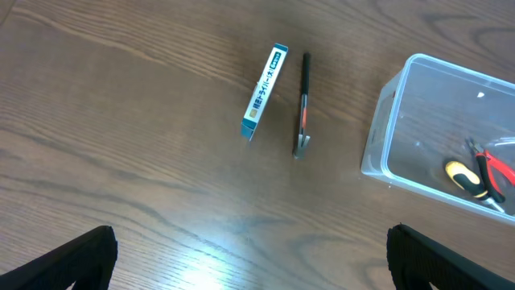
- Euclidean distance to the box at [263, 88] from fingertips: 0.298 m
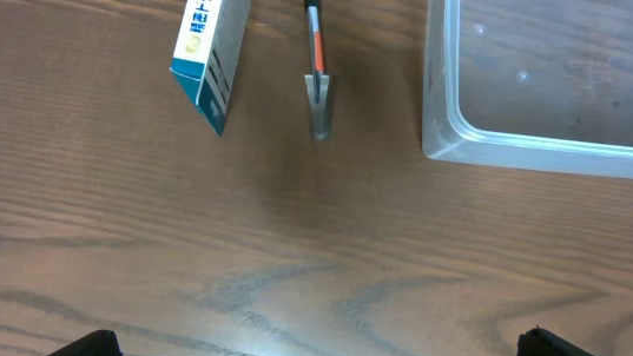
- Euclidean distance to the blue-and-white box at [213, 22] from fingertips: 0.222 m
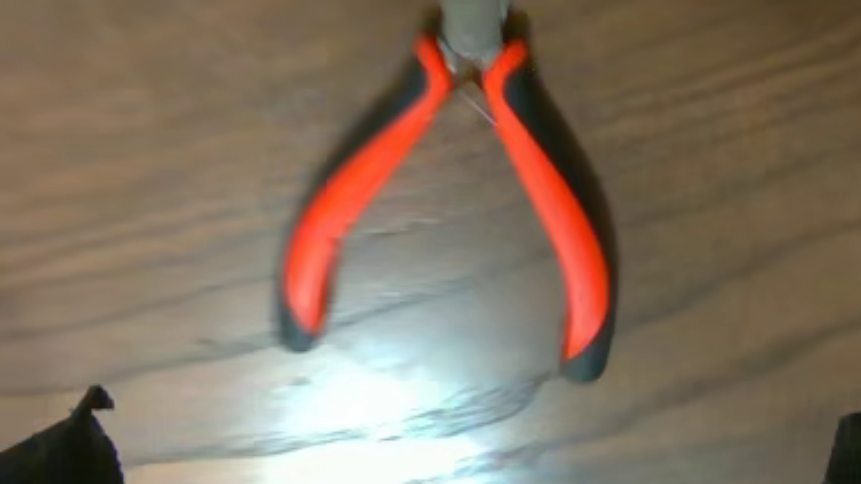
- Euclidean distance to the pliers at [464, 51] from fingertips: 0.106 m
